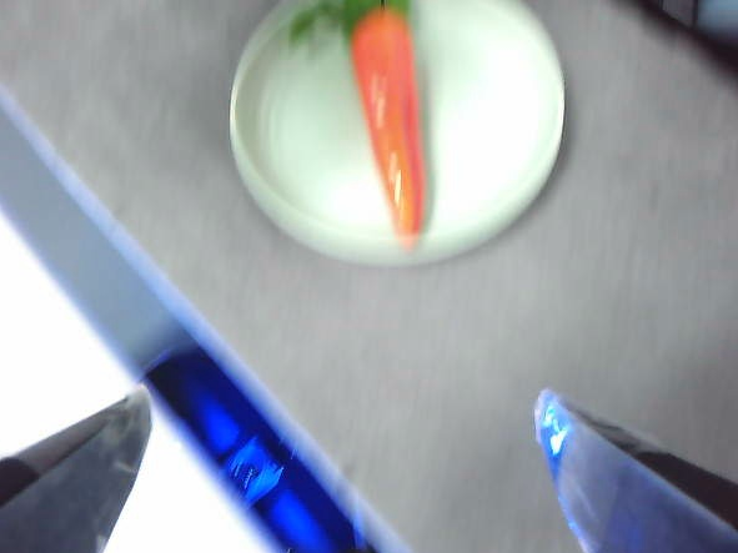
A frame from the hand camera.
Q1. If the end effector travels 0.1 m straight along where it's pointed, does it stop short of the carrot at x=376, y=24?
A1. Yes.

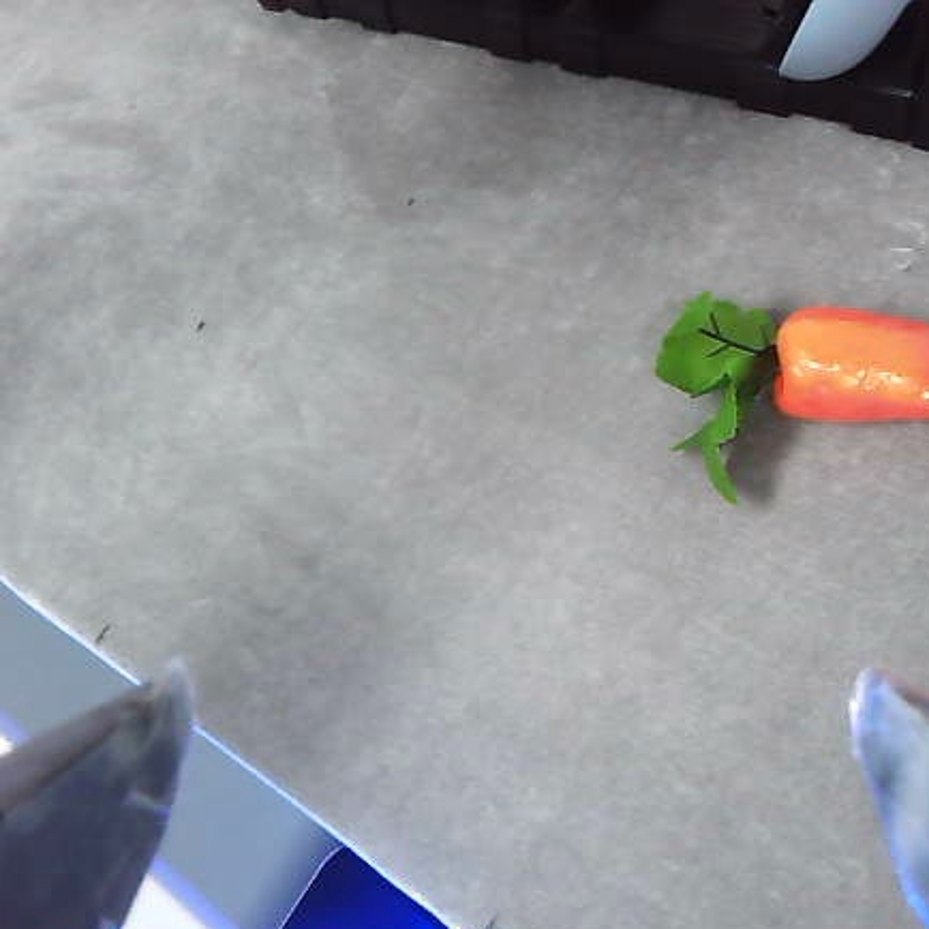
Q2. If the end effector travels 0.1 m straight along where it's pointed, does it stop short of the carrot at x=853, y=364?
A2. Yes.

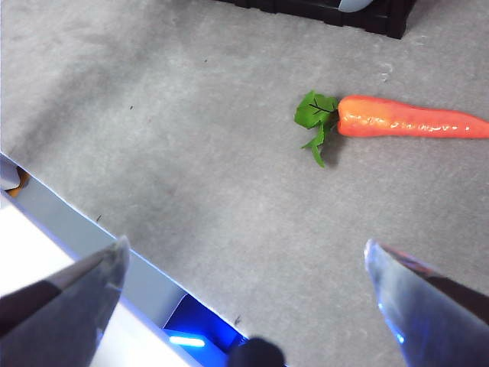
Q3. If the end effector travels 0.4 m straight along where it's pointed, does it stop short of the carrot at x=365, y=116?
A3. No.

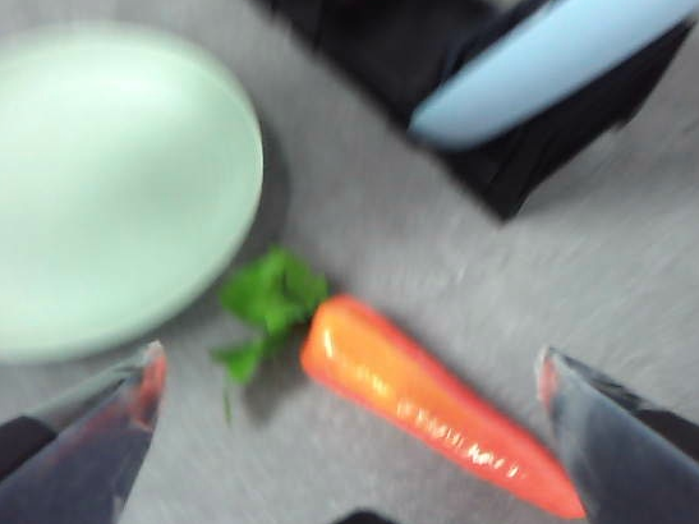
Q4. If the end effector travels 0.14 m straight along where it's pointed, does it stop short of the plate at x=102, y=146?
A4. Yes.

